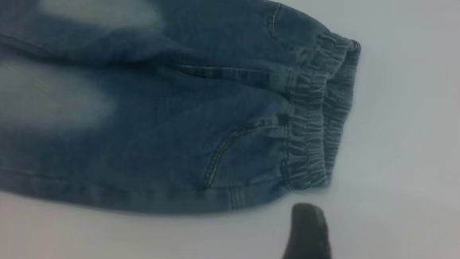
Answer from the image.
Tell me if the waistband near (314,119) would slide into a 0.1 meters opening without touching the sides.
=> yes
